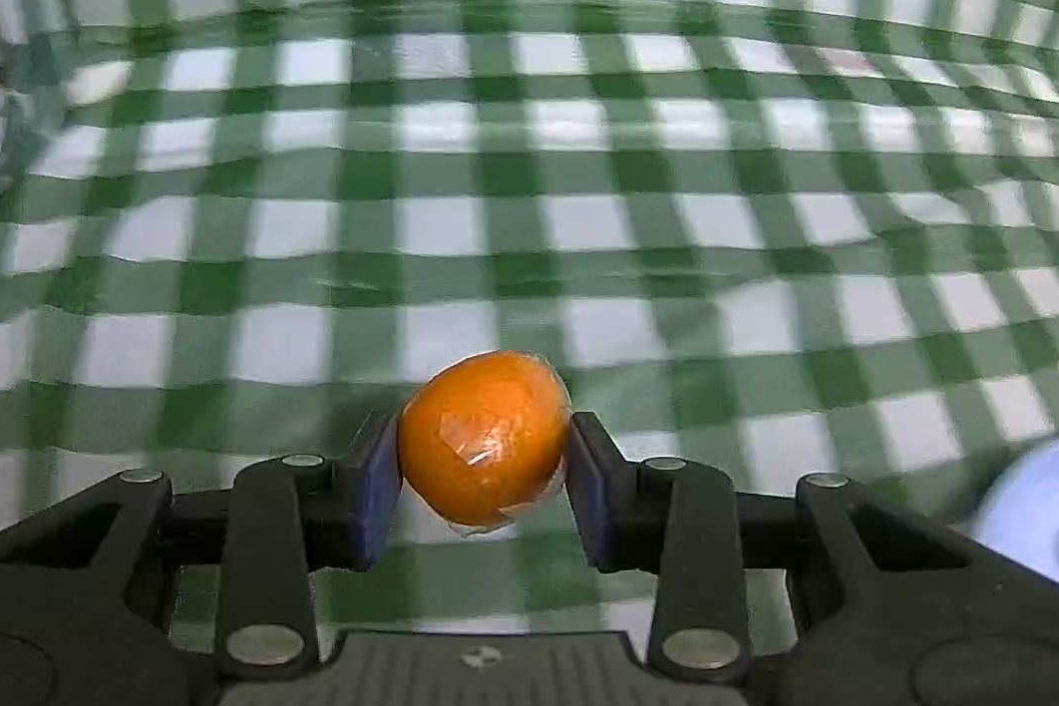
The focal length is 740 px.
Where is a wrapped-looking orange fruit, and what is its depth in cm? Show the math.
Location: (483, 432)
Opposite edges: (420, 495), (556, 375)
Apparent size = √((556 − 420)² + (495 − 375)²) = 181 px
Real size ≈ 3.6 cm
Depth = focal length × real size ÷ apparent size = 740 × 3.6 ÷ 181 = 14.7 cm
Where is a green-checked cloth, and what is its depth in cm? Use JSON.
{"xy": [770, 9], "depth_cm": 40.1}
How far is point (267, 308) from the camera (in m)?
0.263
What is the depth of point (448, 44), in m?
0.373
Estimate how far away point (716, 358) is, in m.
0.265
